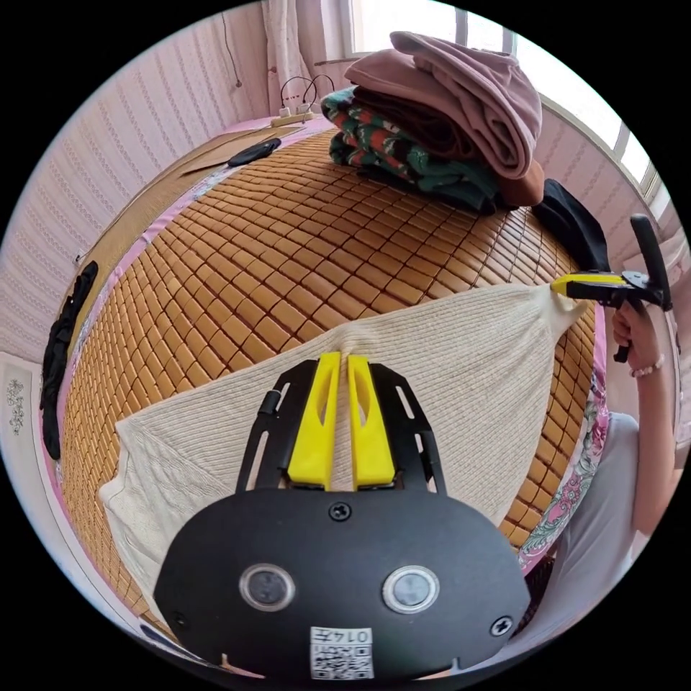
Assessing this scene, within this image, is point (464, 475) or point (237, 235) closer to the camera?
point (464, 475)

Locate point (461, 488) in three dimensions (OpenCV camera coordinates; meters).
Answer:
(0.108, 0.131, 0.152)

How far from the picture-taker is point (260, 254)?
0.251 meters

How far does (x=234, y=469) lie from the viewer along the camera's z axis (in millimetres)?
161

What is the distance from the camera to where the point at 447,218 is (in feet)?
0.851

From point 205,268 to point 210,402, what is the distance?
210 millimetres

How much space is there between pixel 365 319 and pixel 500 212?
0.367 m

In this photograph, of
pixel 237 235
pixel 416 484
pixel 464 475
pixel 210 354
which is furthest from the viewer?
pixel 237 235

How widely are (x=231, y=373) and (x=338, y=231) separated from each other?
231 mm

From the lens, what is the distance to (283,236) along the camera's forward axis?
0.261 metres

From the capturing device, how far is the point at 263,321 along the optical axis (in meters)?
0.218

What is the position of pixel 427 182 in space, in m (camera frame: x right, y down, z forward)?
(0.124, -0.266, 0.237)

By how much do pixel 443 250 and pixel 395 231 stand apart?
7.2cm

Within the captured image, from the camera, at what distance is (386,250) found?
0.792ft

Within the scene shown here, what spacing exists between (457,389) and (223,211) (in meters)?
0.498

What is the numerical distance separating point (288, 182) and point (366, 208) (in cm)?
19.5

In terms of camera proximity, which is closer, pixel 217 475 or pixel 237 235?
pixel 217 475

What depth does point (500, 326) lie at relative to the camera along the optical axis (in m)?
0.193

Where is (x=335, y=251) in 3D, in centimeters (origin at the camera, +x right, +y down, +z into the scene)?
(-1.8, -13.0, 24.4)

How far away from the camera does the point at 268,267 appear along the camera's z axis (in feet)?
0.796

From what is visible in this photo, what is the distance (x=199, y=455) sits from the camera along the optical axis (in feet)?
0.541

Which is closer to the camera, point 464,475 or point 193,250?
point 464,475

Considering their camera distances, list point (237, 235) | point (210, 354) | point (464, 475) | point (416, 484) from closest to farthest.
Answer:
point (416, 484) < point (464, 475) < point (210, 354) < point (237, 235)
